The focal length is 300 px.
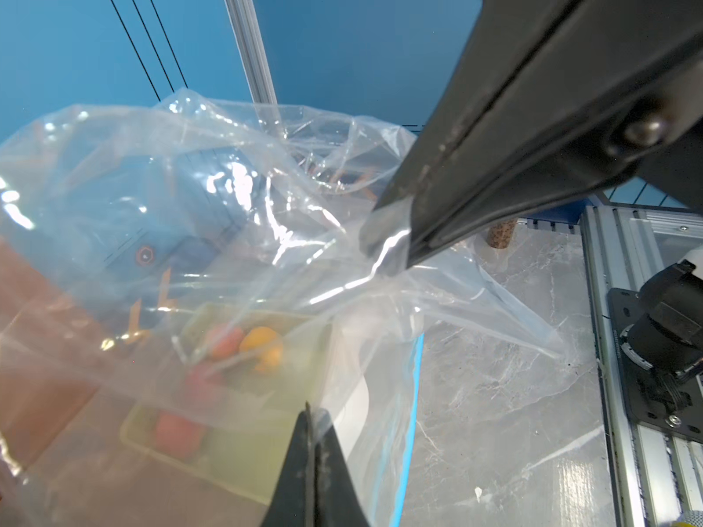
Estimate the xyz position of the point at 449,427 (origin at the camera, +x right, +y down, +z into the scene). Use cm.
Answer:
(12.5, 20.1, 41.0)

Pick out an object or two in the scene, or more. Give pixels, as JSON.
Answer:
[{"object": "orange fruit", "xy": [263, 346]}, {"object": "zip-top bag", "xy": [158, 192]}, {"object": "green tray", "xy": [141, 438]}]

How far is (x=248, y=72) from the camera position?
0.691 metres

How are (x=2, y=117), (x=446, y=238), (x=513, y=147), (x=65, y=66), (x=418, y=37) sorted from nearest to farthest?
(x=513, y=147) < (x=446, y=238) < (x=2, y=117) < (x=65, y=66) < (x=418, y=37)

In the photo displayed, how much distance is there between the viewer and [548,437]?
398mm

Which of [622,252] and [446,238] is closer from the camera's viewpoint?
[446,238]

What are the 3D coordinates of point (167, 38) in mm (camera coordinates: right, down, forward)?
(-341, -390, 502)

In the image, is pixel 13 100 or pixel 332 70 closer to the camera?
pixel 13 100

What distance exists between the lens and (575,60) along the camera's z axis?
5.6cm

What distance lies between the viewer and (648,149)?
0.078 m

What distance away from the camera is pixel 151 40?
0.478 meters

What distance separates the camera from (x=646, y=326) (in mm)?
420

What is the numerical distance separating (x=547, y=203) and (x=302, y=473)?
0.095 meters

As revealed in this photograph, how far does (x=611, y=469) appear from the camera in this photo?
1.237 ft

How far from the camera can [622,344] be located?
45.4 cm

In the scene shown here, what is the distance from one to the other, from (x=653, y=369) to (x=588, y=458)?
0.485 feet

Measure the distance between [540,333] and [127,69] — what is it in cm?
77.5

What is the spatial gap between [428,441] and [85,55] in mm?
711
